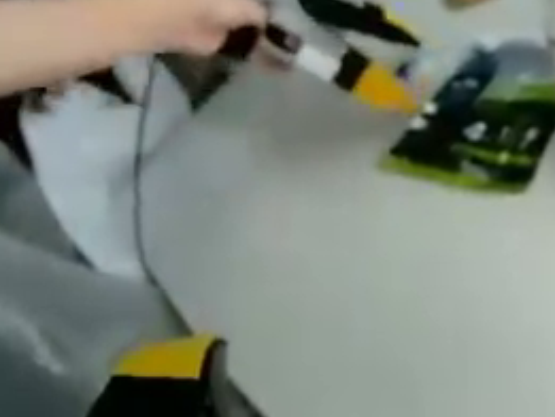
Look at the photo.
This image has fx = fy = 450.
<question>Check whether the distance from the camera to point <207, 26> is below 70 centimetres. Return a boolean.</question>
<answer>True</answer>
